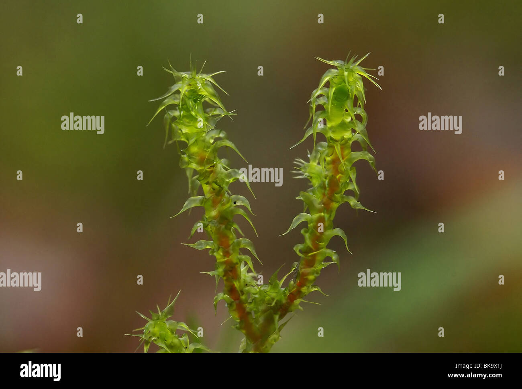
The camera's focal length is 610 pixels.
What's the distance from my viewpoint to the pointed moss leaf near (x=354, y=202)?
A. 6.0 centimetres B. 2.8 centimetres
-> B. 2.8 centimetres
Give me the depth of the v-shaped plant form.
A. 0.8 centimetres B. 1.5 centimetres C. 2.8 centimetres
-> C. 2.8 centimetres
Is the point at (x=49, y=41) in excess of 1.8 centimetres from the lens?
A. No B. Yes
-> B. Yes
What is the depth value of the point at (x=67, y=82)?
A. 8.9 centimetres B. 4.2 centimetres
-> B. 4.2 centimetres
Next, the distance between the pointed moss leaf near (x=354, y=202) and the v-shaped plant form near (x=223, y=204). Use cm.
-> 0.6 centimetres
I want to know how far the point at (x=42, y=53) is from the camera.
A. 4.2 centimetres B. 2.4 centimetres C. 1.4 centimetres
-> A. 4.2 centimetres
